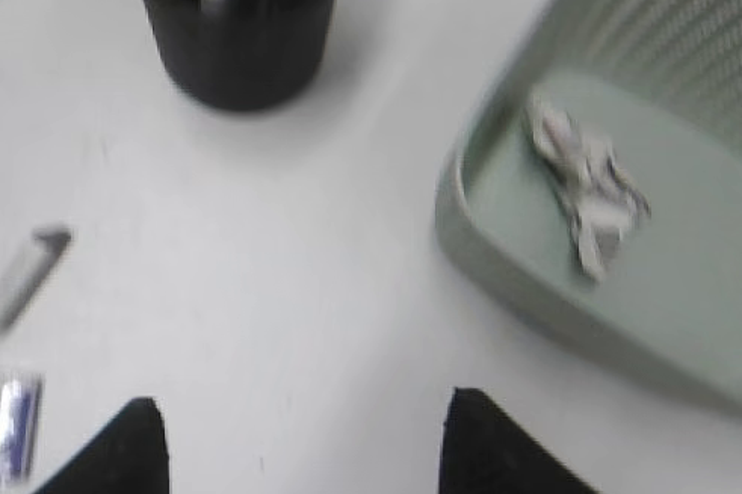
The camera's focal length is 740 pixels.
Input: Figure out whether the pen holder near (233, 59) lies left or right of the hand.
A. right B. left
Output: B
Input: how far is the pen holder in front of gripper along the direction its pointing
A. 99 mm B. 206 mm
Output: B
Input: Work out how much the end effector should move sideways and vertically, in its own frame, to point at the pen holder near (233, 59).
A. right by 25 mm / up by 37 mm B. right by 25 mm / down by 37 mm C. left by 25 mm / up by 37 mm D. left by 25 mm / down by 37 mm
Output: C
